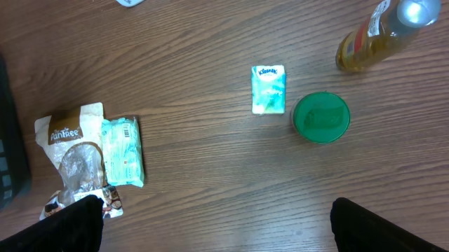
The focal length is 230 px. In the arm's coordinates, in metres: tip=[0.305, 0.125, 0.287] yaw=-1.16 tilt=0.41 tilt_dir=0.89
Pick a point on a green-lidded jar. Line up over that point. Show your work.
Green-lidded jar: pixel (320, 112)
Spot straight below the gripper: (257, 133)
Error right in the picture ≈ 0.081 m
Error up in the picture ≈ 0.039 m
Picture right, in the arm's axes = (cos(yaw), sin(yaw)) = (cos(-1.16), sin(-1.16)) = (0.399, -0.917)
Picture up, in the arm's axes = (-sin(yaw), cos(yaw)) = (0.917, 0.399)
Move = error right × picture right + error up × picture up = 0.081 × (0.399, -0.917) + 0.039 × (0.917, 0.399) = (0.068, -0.059) m
Goal = tip + move = (0.305, 0.125) + (0.068, -0.059) = (0.373, 0.066) m
Distance to move = √(0.068² + (-0.059)²) = 0.090 m
Already lined up (within 0.02 m)? 0.090 ≥ 0.02, so no
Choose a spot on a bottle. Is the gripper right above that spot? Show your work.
Bottle: pixel (389, 30)
Spot straight below the gripper: (257, 133)
Error right in the picture ≈ 0.128 m
Error up in the picture ≈ 0.117 m
Picture right, in the arm's axes = (cos(yaw), sin(yaw)) = (cos(-1.16), sin(-1.16)) = (0.399, -0.917)
Picture up, in the arm's axes = (-sin(yaw), cos(yaw)) = (0.917, 0.399)
Move = error right × picture right + error up × picture up = 0.128 × (0.399, -0.917) + 0.117 × (0.917, 0.399) = (0.158, -0.071) m
Goal = tip + move = (0.305, 0.125) + (0.158, -0.071) = (0.463, 0.054) m
Distance to move = √(0.158² + (-0.071)²) = 0.173 m
Lined up (within 0.02 m)? 0.173 ≥ 0.02, so no
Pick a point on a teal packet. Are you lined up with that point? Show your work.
Teal packet: pixel (121, 136)
Spot straight below the gripper: (257, 133)
Error right in the picture ≈ -0.248 m
Error up in the picture ≈ -0.010 m
Picture right, in the arm's axes = (cos(yaw), sin(yaw)) = (cos(-1.16), sin(-1.16)) = (0.399, -0.917)
Picture up, in the arm's axes = (-sin(yaw), cos(yaw)) = (0.917, 0.399)
Move = error right × picture right + error up × picture up = -0.248 × (0.399, -0.917) + (-0.010) × (0.917, 0.399) = (-0.108, 0.223) m
Goal = tip + move = (0.305, 0.125) + (-0.108, 0.223) = (0.197, 0.348) m
Distance to move = √((-0.108)² + 0.223²) = 0.248 m
Lined up (within 0.02 m)? 0.248 ≥ 0.02, so no
